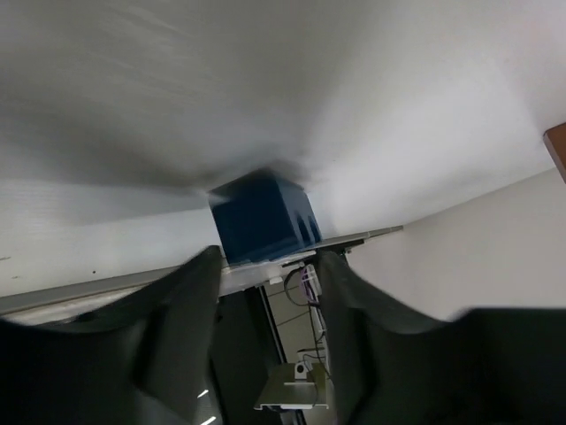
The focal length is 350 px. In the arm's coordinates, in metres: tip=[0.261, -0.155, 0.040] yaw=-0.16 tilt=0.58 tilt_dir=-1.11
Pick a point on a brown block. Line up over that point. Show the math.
Brown block: at (554, 136)
Going straight down, the gripper lands at: (246, 191)
Error right in the picture ≈ 0.220 m
Error up in the picture ≈ -0.078 m (as if seen from straight overhead; perspective puts the point's pixel above the landing spot)
Picture right, in the arm's axes = (cos(yaw), sin(yaw)) = (cos(-0.16), sin(-0.16)) = (0.987, -0.159)
Picture up, in the arm's axes = (-sin(yaw), cos(yaw)) = (0.159, 0.987)
Move = error right × picture right + error up × picture up = 0.220 × (0.987, -0.159) + (-0.078) × (0.159, 0.987) = (0.205, -0.112) m
Target = tip + move = (0.261, -0.155) + (0.205, -0.112) = (0.466, -0.267) m
Distance to move = √(0.205² + (-0.112)²) = 0.234 m
Lined up to begin with (within 0.02 m)? 0.234 ≥ 0.02, so no
